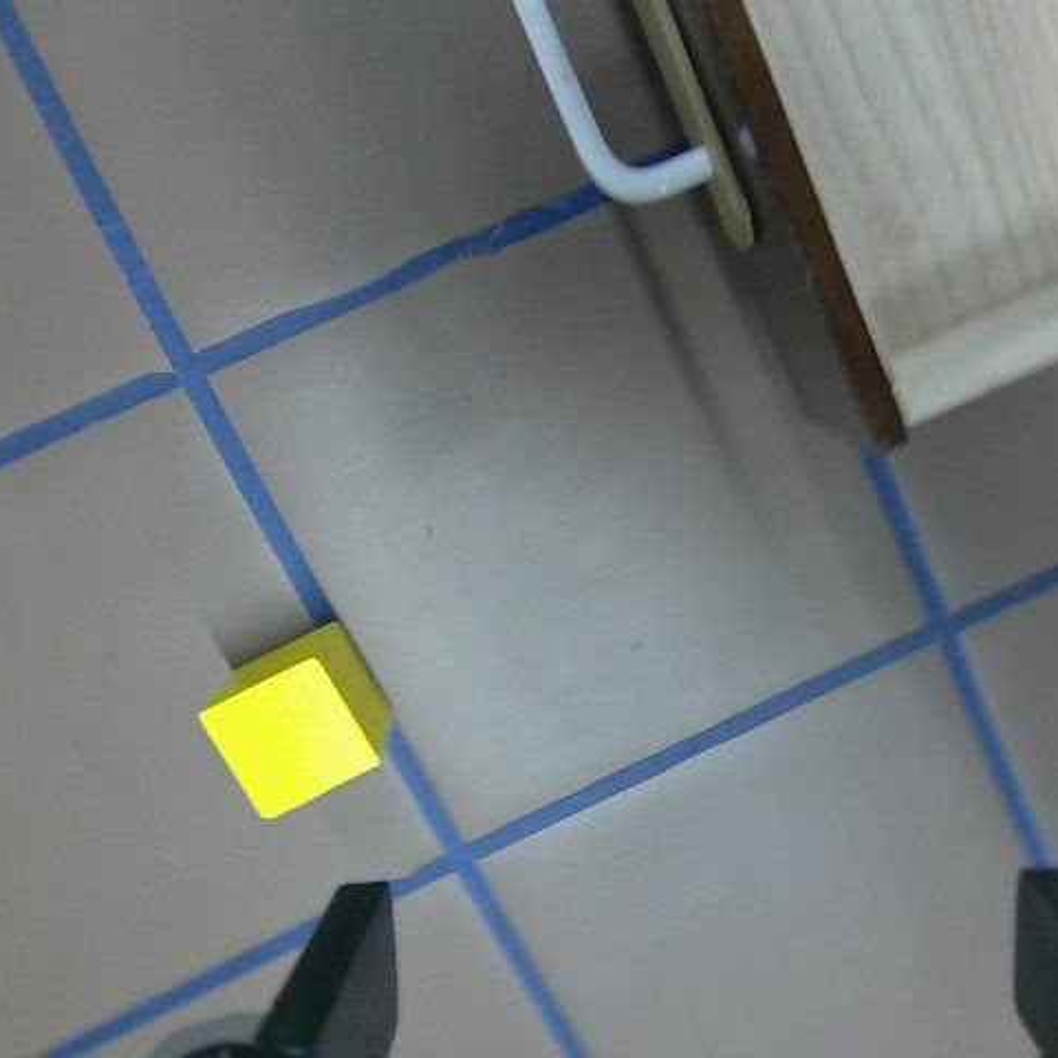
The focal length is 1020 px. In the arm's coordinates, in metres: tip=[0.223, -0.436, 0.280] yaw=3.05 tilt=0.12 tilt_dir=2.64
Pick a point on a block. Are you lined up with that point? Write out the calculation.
Block: pixel (296, 721)
Going straight down, the gripper lands at: (580, 563)
Offset right in the image ≈ -0.111 m
Offset up in the image ≈ -0.046 m
Image right, in the arm's axes = (cos(yaw), sin(yaw)) = (cos(3.05), sin(3.05)) = (-0.996, 0.091)
Image up, in the arm's axes = (-sin(yaw), cos(yaw)) = (-0.091, -0.996)
Move = offset right × image right + offset up × image up = -0.111 × (-0.996, 0.091) + (-0.046) × (-0.091, -0.996) = (0.115, 0.036) m
Target = tip + move = (0.223, -0.436) + (0.115, 0.036) = (0.338, -0.400) m
Length of the move = √(0.115² + 0.036²) = 0.121 m
Lined up (within 0.02 m)? 0.121 ≥ 0.02, so no
